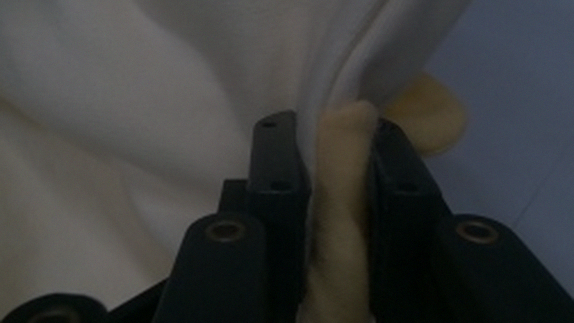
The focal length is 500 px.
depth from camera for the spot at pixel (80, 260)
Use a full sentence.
The spot at pixel (80, 260) is at a depth of 133 millimeters.

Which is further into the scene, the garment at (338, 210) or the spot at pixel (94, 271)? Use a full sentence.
Between the garment at (338, 210) and the spot at pixel (94, 271), the more distant from the lens is the spot at pixel (94, 271).

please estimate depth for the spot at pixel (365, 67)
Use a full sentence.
Relative to the camera, the spot at pixel (365, 67) sits at a depth of 84 millimeters.

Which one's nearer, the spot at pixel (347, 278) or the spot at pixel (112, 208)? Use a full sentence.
Looking at the spot at pixel (347, 278) and the spot at pixel (112, 208), the camera sits closer to the spot at pixel (347, 278).

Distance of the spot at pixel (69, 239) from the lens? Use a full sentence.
The camera is separated from the spot at pixel (69, 239) by 132 millimeters.

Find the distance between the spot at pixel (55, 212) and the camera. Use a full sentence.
The spot at pixel (55, 212) sits 134 millimeters from the camera.

